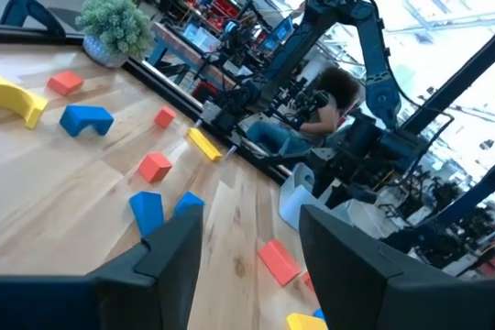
Operator question: how far should I jog the arm left/right and up/down to center on the yellow arch at (x=2, y=94) in m?

0.272 to the left and 0.019 up

Relative to my fingertips, how far to the side is the red-orange cube at (x=155, y=168) in m?

0.115 to the left

Distance from the end of the fingers to the blue bar-shaped block at (x=187, y=197), please. Answer in m.

0.300

